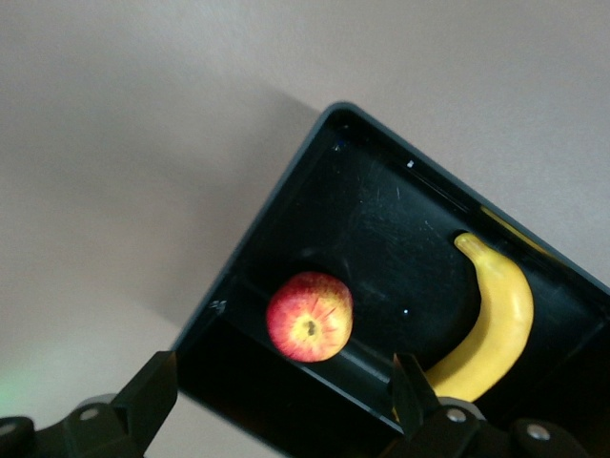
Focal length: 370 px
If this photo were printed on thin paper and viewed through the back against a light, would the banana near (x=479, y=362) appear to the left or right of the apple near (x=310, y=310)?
left
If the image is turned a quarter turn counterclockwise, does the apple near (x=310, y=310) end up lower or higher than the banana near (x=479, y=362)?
lower
